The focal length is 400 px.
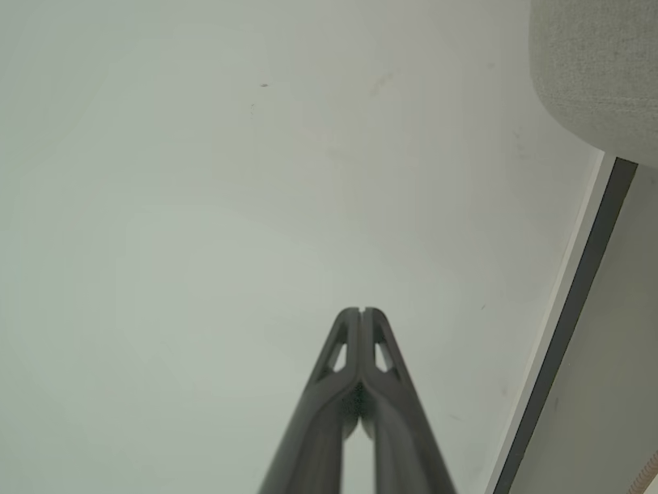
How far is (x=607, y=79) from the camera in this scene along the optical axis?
0.802ft

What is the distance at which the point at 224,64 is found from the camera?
59.2cm

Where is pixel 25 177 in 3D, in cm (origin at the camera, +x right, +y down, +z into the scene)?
(-46.8, -10.5, 65.2)

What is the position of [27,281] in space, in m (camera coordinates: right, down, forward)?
(-0.519, 0.061, 0.708)

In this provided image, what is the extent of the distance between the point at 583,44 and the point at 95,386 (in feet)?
3.009

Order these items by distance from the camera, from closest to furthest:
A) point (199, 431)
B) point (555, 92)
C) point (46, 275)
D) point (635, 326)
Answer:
point (555, 92) → point (635, 326) → point (46, 275) → point (199, 431)

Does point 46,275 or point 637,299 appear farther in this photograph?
point 46,275

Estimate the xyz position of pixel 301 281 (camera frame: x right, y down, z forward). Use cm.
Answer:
(-4.9, 6.1, 69.4)

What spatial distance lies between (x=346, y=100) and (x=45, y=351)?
0.711m

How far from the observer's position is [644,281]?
22.77 inches

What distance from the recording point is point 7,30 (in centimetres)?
58.8

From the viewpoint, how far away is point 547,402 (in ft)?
2.597

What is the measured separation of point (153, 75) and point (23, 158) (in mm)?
246

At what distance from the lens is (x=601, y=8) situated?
0.775 feet

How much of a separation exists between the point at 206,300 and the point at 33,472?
2.038 feet

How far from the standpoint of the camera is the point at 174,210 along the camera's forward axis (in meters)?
0.663

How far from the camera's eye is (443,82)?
582 millimetres

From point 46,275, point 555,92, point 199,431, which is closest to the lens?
point 555,92

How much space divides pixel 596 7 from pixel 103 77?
611 millimetres

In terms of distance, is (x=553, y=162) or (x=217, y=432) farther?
(x=217, y=432)

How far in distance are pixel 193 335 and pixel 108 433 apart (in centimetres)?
32.3

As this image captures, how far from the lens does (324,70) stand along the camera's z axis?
58.7cm

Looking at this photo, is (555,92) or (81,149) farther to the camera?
(81,149)
